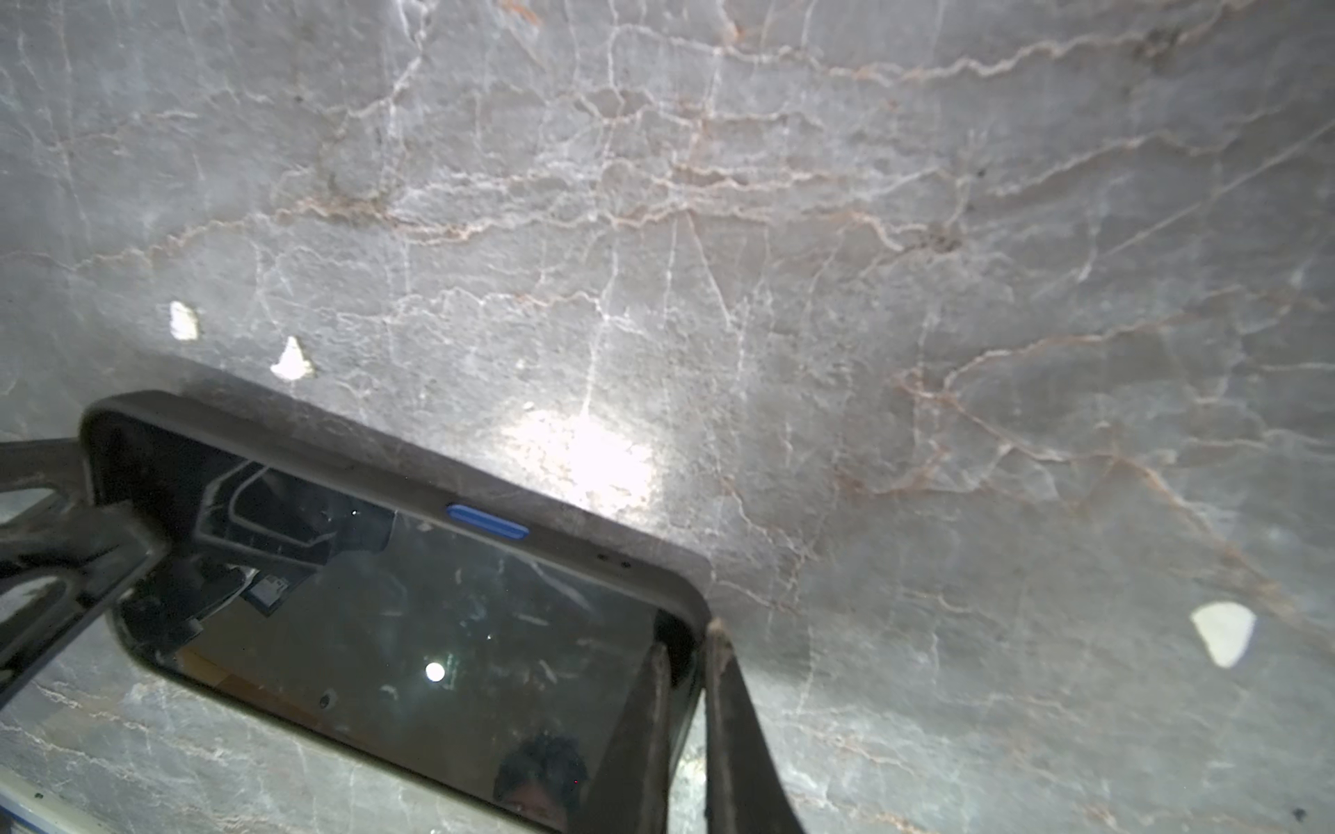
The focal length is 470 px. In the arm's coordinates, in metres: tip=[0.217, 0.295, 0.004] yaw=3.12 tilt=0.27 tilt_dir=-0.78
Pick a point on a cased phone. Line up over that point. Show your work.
Cased phone: pixel (404, 600)
Going straight down, the gripper lands at: (681, 662)
Error right in the picture ≈ -0.062 m
Error up in the picture ≈ 0.007 m
Picture right, in the arm's axes = (cos(yaw), sin(yaw)) = (cos(3.12), sin(3.12)) = (-1.000, 0.022)
Picture up, in the arm's axes = (-sin(yaw), cos(yaw)) = (-0.022, -1.000)
Move = error right * picture right + error up * picture up = -0.062 * (-1.000, 0.022) + 0.007 * (-0.022, -1.000) = (0.062, -0.008) m
Goal = tip + move = (0.217, 0.295) + (0.062, -0.008) = (0.279, 0.287) m
Length of the move = sqrt(0.062^2 + (-0.008)^2) = 0.063 m
Lined up before the move (within 0.02 m)? 0.063 >= 0.02, so no
